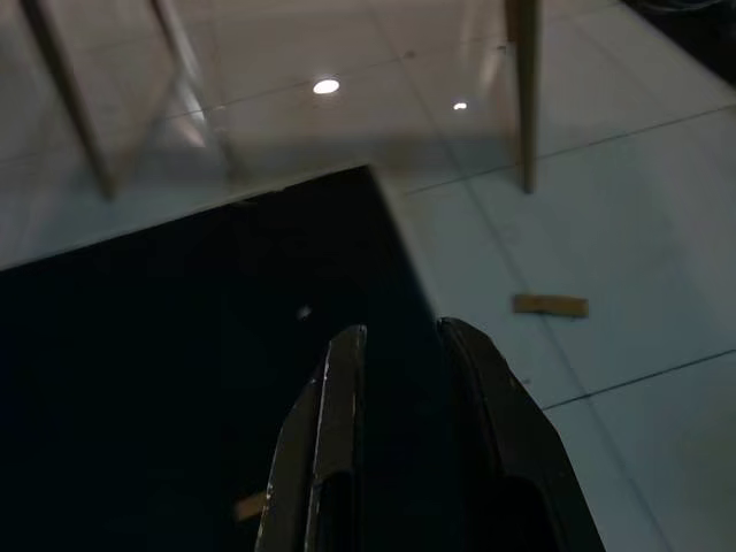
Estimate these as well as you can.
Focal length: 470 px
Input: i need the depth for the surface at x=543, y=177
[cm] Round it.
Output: ~109 cm.
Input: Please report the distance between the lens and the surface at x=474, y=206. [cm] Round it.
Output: ~106 cm.
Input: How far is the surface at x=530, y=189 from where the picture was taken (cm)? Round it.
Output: ~106 cm.
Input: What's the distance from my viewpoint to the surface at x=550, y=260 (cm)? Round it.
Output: ~96 cm.
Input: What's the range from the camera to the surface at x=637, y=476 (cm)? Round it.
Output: ~73 cm.
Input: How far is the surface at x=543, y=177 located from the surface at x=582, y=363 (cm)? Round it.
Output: ~46 cm.
